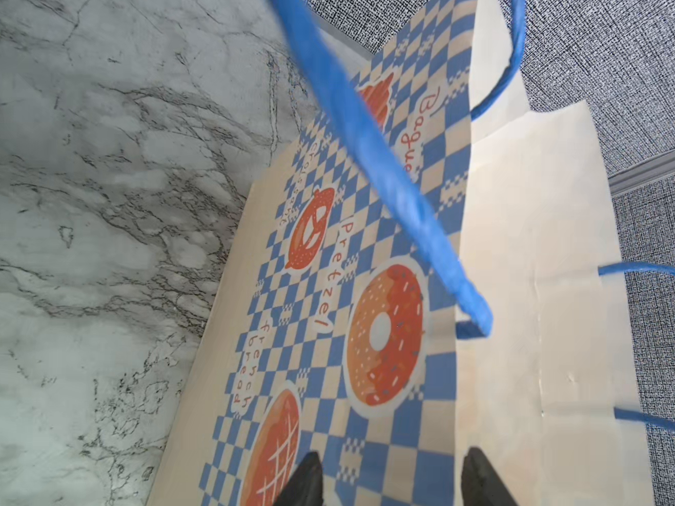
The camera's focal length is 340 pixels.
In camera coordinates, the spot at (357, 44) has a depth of 498 millimeters.
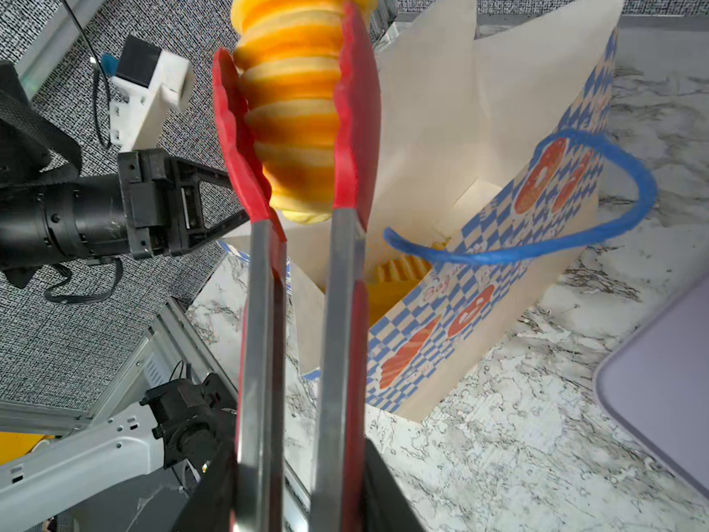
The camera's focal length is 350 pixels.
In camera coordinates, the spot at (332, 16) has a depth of 116 millimeters.
